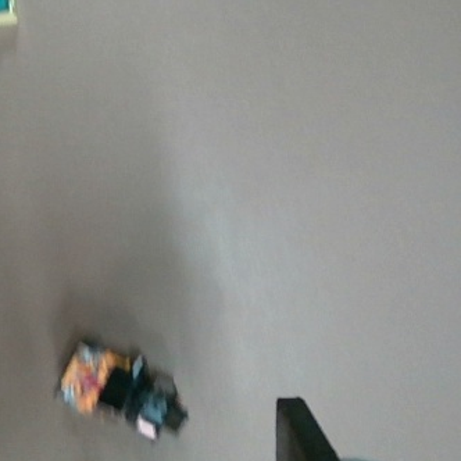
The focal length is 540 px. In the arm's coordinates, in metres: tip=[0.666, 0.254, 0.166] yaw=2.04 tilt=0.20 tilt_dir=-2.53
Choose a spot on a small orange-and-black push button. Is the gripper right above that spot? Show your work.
Small orange-and-black push button: at (120, 392)
Spot straight below the gripper: (142, 339)
Gap right in the picture ≈ -0.012 m
Gap up in the picture ≈ -0.026 m
Picture right, in the arm's axes = (cos(yaw), sin(yaw)) = (cos(2.04), sin(2.04)) = (-0.452, 0.892)
Picture up, in the arm's axes = (-sin(yaw), cos(yaw)) = (-0.892, -0.452)
Move = gap right × picture right + gap up × picture up = -0.012 × (-0.452, 0.892) + (-0.026) × (-0.892, -0.452) = (0.029, 0.001) m
New position = tip + move = (0.666, 0.254) + (0.029, 0.001) = (0.695, 0.255) m
Length of the move = √(0.029² + 0.001²) = 0.029 m
Lined up (within 0.02 m)? 0.029 ≥ 0.02, so no
